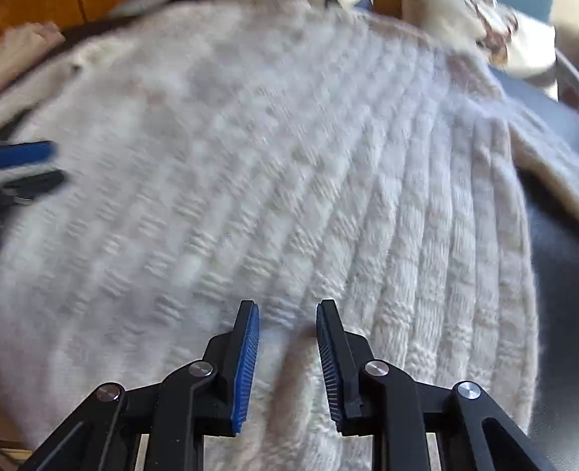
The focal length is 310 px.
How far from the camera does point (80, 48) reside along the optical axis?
260 mm

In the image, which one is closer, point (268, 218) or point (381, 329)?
point (381, 329)

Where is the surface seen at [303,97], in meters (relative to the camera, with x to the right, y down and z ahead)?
(0.011, -0.106, 0.223)

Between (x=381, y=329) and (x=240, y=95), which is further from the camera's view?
(x=240, y=95)

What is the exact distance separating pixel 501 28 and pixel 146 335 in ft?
3.104

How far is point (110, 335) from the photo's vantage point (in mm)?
124

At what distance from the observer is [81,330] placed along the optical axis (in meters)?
0.124

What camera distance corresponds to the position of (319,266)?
0.148m

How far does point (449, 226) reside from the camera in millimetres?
163

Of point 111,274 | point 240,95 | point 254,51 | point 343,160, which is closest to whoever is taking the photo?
point 111,274

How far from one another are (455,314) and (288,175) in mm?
119

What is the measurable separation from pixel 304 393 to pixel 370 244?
0.262 ft

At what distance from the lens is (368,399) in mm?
70

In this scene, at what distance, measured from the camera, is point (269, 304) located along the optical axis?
0.137 m

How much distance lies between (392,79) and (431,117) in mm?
61

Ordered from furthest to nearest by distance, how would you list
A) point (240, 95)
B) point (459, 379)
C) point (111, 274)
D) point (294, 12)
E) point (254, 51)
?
point (294, 12)
point (254, 51)
point (240, 95)
point (111, 274)
point (459, 379)

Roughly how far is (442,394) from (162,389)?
0.072 metres

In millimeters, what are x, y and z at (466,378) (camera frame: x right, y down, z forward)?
(83, 67, 117)

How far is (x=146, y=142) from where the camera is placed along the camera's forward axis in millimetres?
194

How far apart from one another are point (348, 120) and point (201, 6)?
31.9 cm

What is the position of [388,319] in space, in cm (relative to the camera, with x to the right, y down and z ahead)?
(4.6, 3.9, 13.4)

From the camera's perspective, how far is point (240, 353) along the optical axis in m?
0.080

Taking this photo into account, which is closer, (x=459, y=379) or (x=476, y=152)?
(x=459, y=379)
